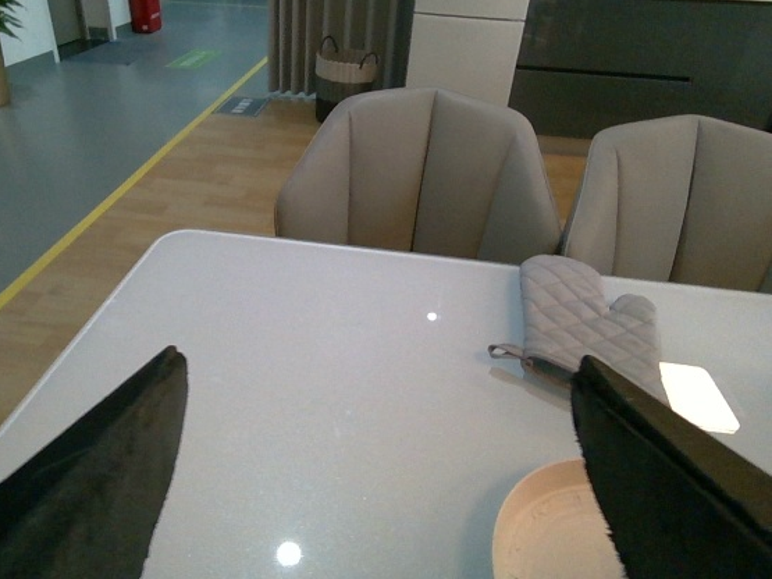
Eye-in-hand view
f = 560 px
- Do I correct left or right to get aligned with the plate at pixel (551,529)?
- That's right.
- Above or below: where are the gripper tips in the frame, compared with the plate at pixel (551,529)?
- The gripper tips appear above the plate at pixel (551,529) in the frame.
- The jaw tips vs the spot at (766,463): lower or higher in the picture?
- In the picture, the jaw tips appear higher than the spot at (766,463).
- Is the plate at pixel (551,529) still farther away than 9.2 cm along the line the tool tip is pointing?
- yes
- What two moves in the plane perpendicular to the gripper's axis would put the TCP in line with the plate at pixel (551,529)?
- The gripper should go 16.7 cm to the right and 33.1 cm down.
